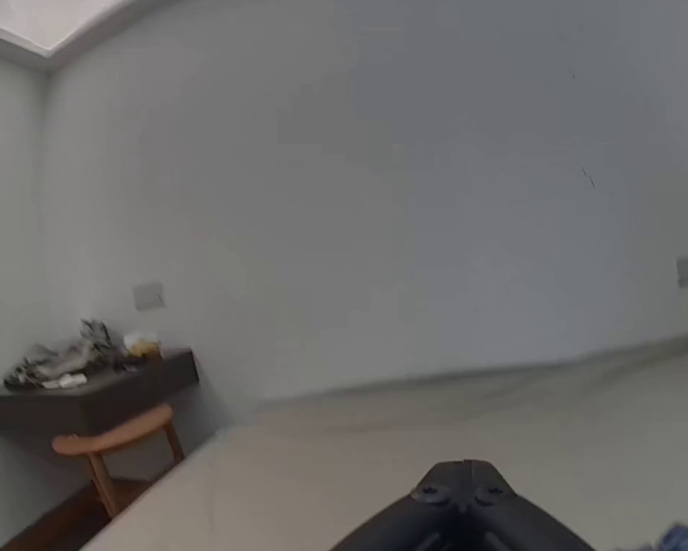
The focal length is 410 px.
pixel (231, 182)–pixel (377, 27) distance (m) ... 0.81
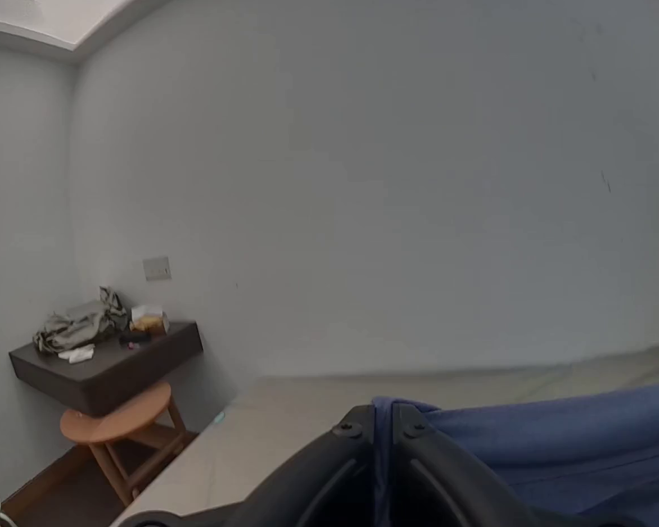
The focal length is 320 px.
pixel (187, 250)–pixel (208, 153) distance (m) ... 0.40
